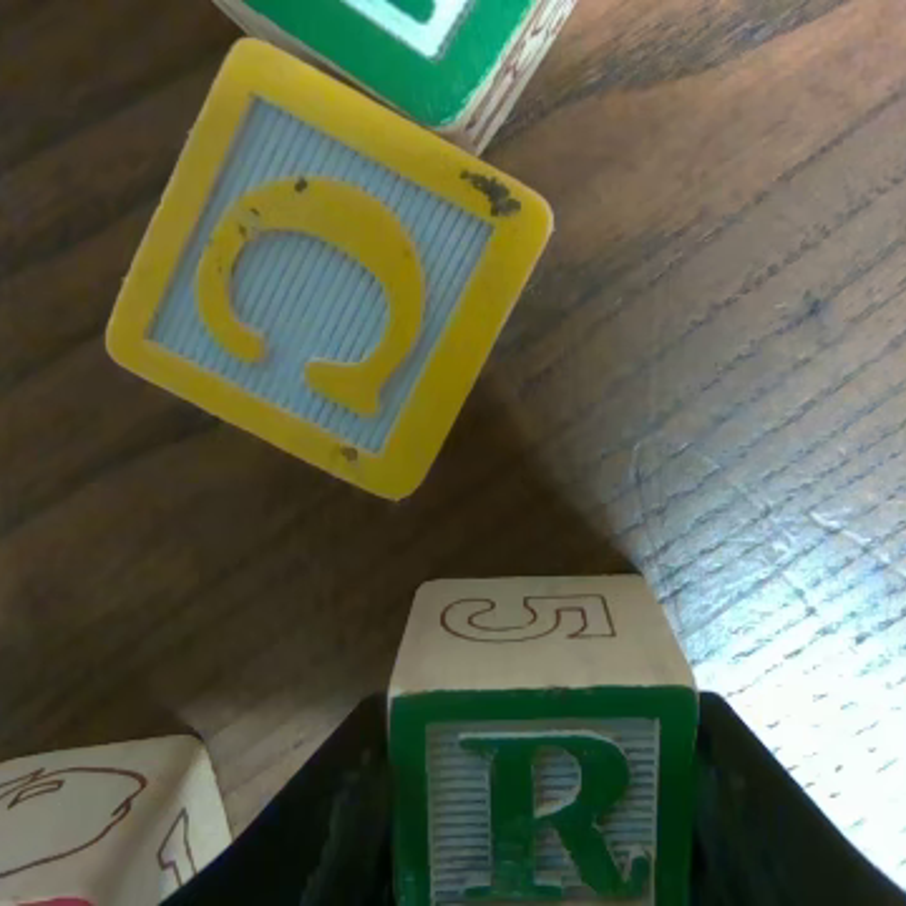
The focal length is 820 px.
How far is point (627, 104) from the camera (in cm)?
9.5
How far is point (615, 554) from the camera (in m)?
0.105
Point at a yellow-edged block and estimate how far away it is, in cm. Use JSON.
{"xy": [328, 265], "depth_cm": 6.6}
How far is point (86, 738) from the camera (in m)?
0.107
